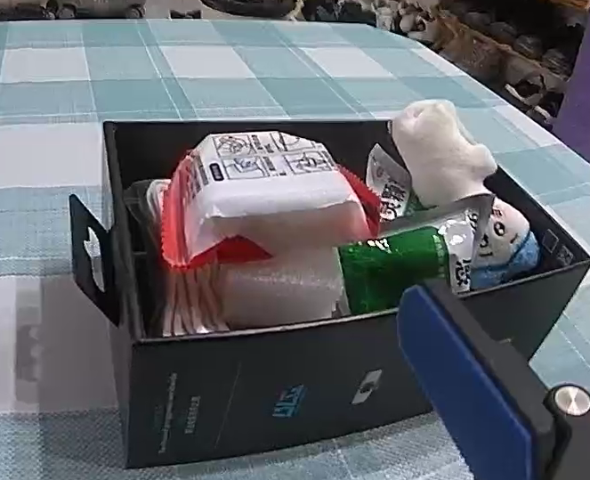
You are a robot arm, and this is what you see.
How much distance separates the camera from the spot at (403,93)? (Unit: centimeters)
Approximately 49.3 cm.
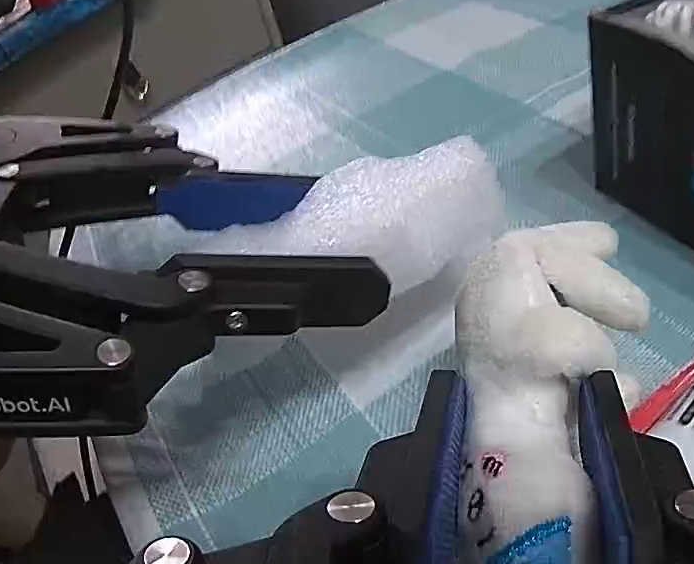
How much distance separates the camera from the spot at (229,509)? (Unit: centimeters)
Approximately 17.2 cm.
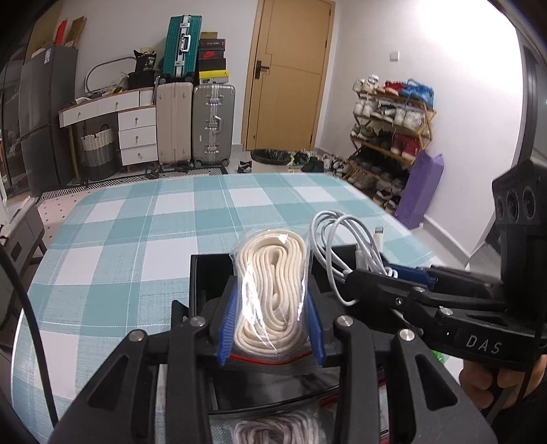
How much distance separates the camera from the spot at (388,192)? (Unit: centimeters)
Approximately 142.0 cm.
